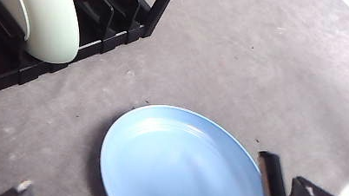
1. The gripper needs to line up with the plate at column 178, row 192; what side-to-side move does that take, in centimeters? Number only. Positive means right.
1.6
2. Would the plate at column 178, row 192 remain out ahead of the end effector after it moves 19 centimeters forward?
yes
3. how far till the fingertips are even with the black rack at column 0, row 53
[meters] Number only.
0.333
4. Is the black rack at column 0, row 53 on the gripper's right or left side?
left
